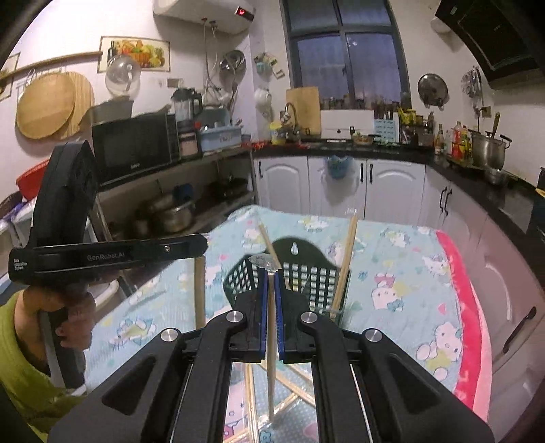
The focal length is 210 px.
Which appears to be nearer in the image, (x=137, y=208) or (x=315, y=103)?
(x=137, y=208)

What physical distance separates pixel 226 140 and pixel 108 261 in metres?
1.40

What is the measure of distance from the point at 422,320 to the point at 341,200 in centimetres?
120.0

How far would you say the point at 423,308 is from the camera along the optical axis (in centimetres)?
30.4

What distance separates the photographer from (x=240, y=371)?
0.856 feet

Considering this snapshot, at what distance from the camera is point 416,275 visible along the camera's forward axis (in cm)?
39.1

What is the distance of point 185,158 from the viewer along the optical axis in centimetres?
103.6

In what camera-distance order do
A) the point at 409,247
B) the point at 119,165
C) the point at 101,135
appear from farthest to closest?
the point at 119,165, the point at 101,135, the point at 409,247

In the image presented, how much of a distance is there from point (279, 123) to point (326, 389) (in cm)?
203.2

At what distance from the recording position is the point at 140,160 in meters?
0.77

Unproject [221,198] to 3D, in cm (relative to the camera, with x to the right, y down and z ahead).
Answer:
(-35.6, -18.4, 148.5)

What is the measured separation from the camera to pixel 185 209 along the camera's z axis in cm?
105.5

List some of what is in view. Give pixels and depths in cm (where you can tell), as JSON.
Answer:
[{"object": "microwave", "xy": [136, 147], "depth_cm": 73.8}, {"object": "dark green mesh basket", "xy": [307, 276]}, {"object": "steel pot", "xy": [487, 150]}]

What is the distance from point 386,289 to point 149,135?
1044mm

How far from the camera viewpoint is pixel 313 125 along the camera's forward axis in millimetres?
1744

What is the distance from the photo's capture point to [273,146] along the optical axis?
148.1cm

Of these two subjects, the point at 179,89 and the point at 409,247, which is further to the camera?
the point at 179,89

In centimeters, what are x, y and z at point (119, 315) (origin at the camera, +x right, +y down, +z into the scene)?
(-34.9, 21.1, 35.6)
